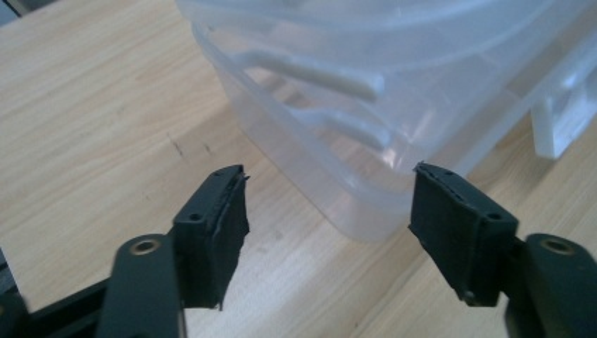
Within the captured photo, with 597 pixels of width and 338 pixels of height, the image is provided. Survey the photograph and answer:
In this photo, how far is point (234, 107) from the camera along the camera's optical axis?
275mm

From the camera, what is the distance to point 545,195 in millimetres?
239

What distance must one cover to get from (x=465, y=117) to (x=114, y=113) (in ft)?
1.057

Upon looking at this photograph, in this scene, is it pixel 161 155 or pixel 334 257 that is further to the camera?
pixel 161 155

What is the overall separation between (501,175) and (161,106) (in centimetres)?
30.6

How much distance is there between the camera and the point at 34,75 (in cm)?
31.2

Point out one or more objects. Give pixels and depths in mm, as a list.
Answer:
- box (365,141): 259 mm

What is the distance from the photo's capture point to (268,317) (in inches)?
8.10

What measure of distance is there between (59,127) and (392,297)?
0.321 m

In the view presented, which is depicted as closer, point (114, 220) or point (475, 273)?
point (475, 273)

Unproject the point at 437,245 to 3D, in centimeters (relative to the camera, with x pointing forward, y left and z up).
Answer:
(8.5, -3.8, -2.1)

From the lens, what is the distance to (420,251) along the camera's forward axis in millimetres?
222

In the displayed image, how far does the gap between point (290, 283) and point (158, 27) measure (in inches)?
12.19

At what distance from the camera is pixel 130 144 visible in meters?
0.271

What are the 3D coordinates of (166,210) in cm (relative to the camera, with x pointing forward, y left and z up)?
(24.2, 10.5, -3.3)

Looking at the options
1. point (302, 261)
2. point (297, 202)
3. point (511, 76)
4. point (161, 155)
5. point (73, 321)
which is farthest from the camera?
point (511, 76)

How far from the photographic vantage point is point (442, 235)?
82 mm

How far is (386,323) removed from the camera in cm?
20.2
